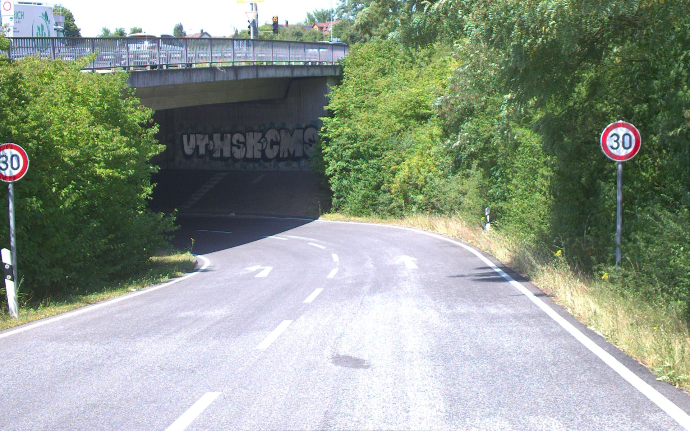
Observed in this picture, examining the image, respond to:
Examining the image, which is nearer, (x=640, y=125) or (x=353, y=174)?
(x=640, y=125)

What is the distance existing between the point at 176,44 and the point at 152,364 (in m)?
28.6

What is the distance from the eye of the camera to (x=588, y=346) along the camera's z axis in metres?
12.5

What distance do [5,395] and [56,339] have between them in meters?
4.38

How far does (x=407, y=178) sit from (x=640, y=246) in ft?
97.5

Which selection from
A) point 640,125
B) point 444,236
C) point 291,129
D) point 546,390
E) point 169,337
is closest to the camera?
point 546,390

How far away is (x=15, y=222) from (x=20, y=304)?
256 cm

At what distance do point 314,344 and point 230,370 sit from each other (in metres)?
2.12

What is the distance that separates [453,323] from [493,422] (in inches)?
264

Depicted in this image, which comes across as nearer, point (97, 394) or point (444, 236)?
point (97, 394)

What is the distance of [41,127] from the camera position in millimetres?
21322

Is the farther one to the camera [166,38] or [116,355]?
[166,38]

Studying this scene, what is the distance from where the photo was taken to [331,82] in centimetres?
5880

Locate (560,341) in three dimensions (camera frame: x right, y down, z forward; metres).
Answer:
(2.30, 1.37, 12.98)

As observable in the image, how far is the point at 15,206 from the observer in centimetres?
2048

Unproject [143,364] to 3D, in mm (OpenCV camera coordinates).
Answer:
(-1928, 1473, 11934)

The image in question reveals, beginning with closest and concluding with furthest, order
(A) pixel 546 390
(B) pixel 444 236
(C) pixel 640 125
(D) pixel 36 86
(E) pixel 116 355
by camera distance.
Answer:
(A) pixel 546 390 → (E) pixel 116 355 → (C) pixel 640 125 → (D) pixel 36 86 → (B) pixel 444 236

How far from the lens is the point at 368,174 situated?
50317 millimetres

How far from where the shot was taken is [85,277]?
922 inches

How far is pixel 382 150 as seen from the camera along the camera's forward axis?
49.0 metres

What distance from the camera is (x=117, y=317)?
17259 mm

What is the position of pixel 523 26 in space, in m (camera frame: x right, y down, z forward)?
(2.67, -2.71, 18.22)

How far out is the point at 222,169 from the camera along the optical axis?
6247 cm
